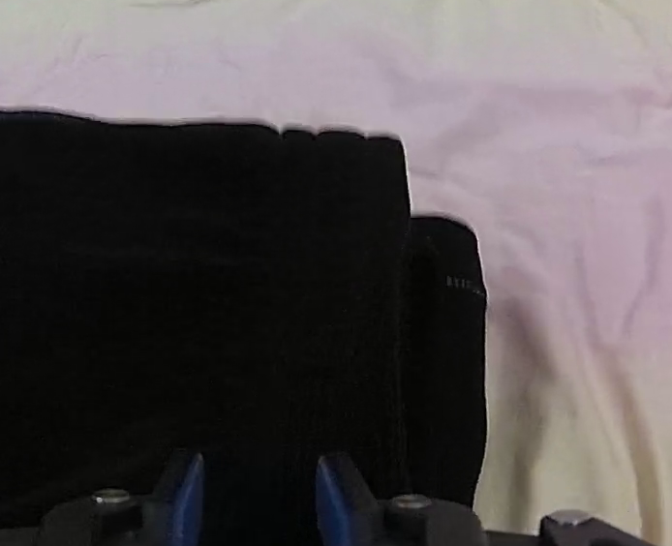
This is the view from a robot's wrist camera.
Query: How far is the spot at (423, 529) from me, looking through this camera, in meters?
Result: Around 0.091 m.
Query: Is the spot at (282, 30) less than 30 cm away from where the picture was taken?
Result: No.
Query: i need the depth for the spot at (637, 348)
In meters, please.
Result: 0.332 m or so.
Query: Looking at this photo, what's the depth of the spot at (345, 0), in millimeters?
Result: 595 mm from the camera.
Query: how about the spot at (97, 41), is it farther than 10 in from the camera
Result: Yes.
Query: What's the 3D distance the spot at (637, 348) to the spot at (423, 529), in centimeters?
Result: 27.7 cm
